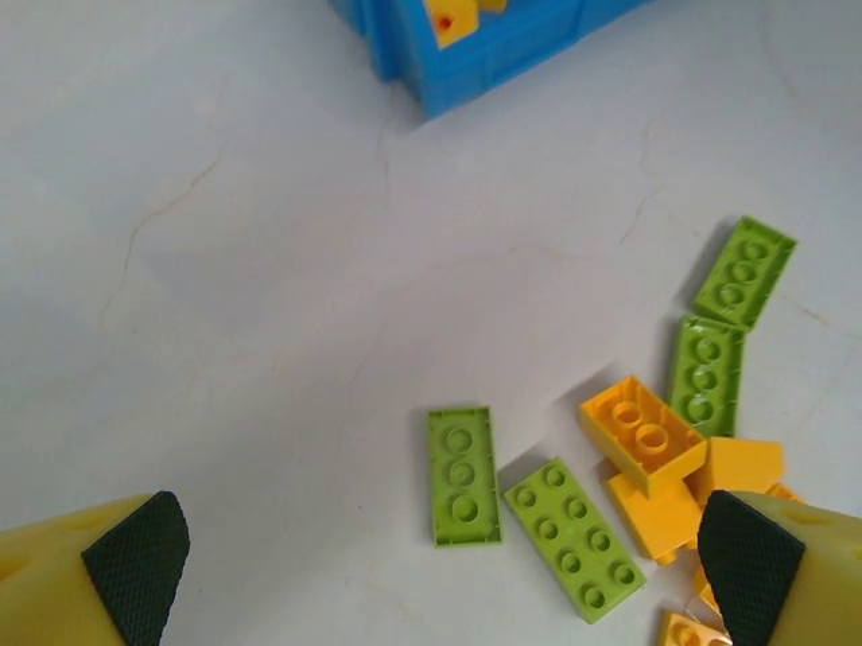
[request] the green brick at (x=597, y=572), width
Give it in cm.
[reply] I'd put it at 3.1 cm.
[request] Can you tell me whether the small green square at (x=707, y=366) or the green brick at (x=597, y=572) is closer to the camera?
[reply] The green brick is nearer the lens.
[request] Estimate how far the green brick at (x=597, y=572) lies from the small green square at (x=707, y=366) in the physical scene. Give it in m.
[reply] It comes to 0.117 m.
